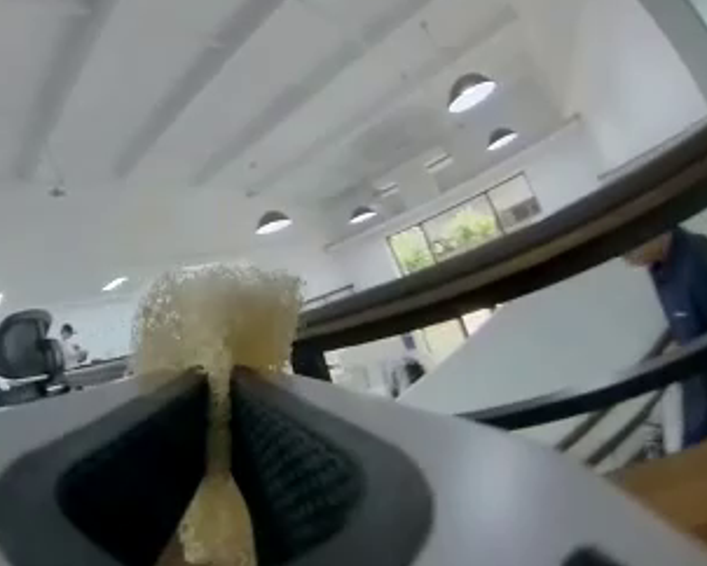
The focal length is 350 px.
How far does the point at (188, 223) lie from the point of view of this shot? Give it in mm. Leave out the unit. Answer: 5891
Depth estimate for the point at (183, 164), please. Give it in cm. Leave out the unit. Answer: 512.9
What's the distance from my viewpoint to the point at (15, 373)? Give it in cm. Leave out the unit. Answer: 62.9
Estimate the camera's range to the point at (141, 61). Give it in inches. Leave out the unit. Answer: 106.4
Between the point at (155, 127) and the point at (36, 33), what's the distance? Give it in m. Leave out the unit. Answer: 2.146
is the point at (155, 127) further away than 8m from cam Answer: No
